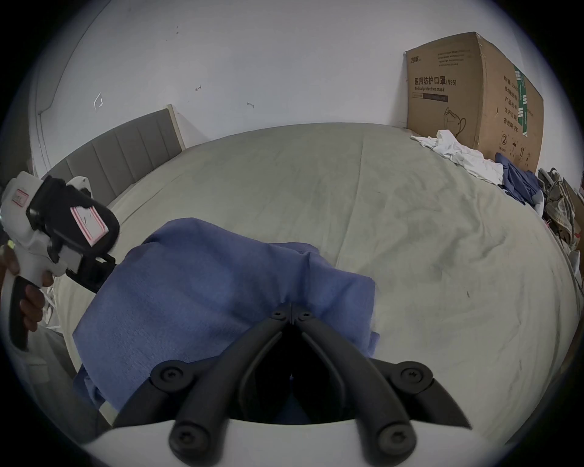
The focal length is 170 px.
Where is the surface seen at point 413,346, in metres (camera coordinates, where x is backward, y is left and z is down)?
(-0.084, -0.086, 0.079)

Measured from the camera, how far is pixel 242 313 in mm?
120

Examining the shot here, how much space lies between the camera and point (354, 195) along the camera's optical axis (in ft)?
0.739

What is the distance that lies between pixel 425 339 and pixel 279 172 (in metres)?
0.322

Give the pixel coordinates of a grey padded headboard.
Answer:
[126, 149]

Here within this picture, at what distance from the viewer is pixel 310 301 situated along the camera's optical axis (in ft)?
0.372

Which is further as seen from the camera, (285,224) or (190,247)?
(285,224)

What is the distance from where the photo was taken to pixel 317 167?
1.011 ft

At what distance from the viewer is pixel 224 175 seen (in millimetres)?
352

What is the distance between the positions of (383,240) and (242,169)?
32.1cm

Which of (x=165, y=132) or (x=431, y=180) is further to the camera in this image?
(x=165, y=132)

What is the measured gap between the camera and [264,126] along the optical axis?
3.024ft

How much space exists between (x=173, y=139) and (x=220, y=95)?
1.464ft

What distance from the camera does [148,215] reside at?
0.919ft

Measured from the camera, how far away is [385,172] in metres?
0.273

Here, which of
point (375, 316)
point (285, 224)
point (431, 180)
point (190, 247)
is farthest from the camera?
point (431, 180)

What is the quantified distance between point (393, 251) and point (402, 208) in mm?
82

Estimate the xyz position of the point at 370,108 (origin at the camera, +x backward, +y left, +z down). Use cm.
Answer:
(-75.0, -44.9, -71.2)
